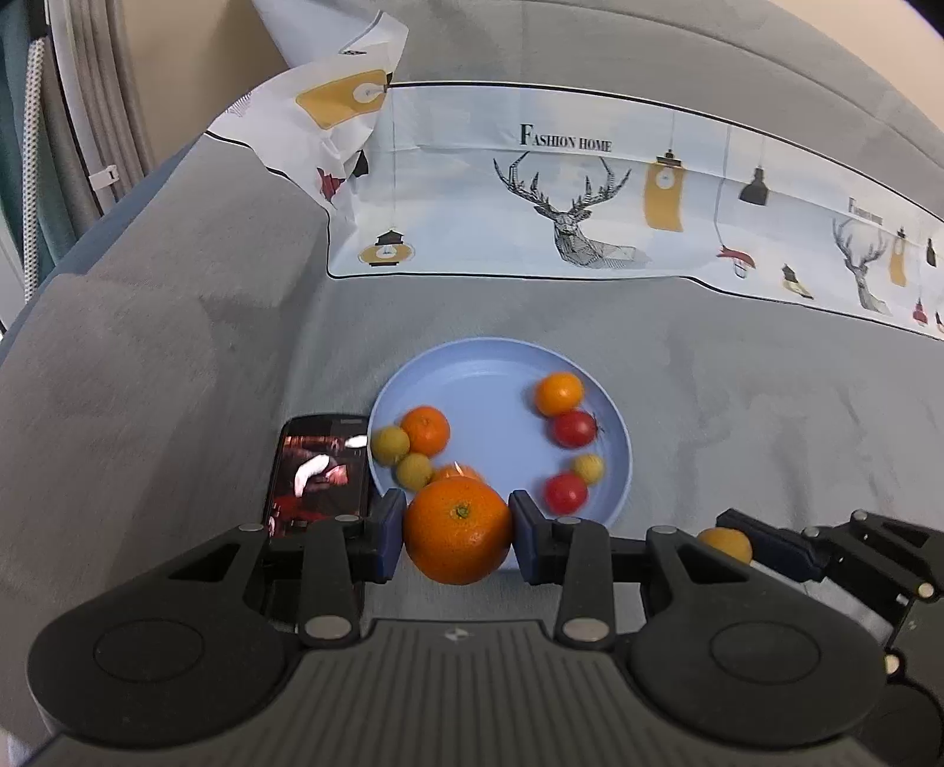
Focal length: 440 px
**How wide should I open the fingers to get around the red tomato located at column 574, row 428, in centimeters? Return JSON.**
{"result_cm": 3.7}

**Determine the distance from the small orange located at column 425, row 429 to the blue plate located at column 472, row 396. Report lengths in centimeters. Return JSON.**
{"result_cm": 6.5}

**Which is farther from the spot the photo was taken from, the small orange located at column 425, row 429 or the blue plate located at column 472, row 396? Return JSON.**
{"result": "blue plate"}

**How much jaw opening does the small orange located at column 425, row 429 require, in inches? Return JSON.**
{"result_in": 1.2}

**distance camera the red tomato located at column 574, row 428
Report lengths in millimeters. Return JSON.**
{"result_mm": 332}

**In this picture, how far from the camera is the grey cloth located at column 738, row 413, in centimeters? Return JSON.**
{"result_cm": 37.7}

